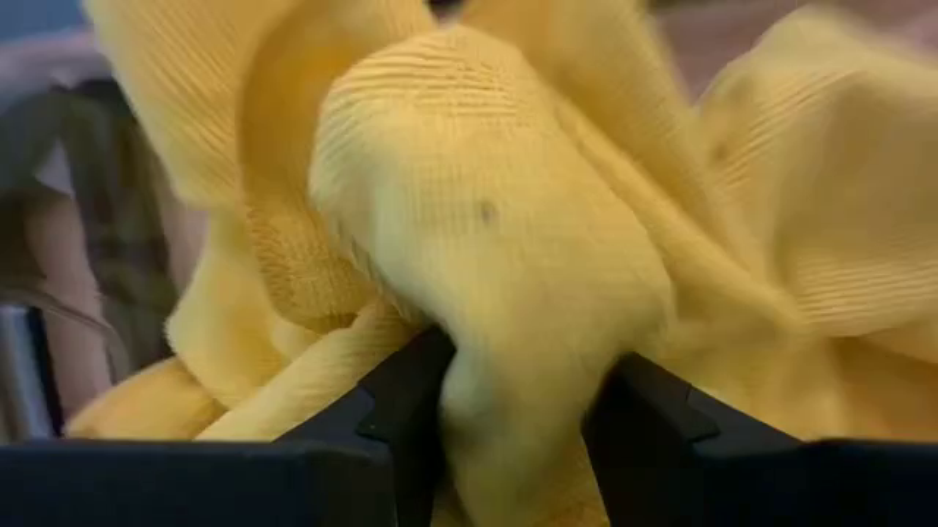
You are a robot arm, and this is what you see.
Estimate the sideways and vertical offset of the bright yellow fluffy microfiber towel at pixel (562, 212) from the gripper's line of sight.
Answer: Right by 0.5 cm; up by 3.7 cm
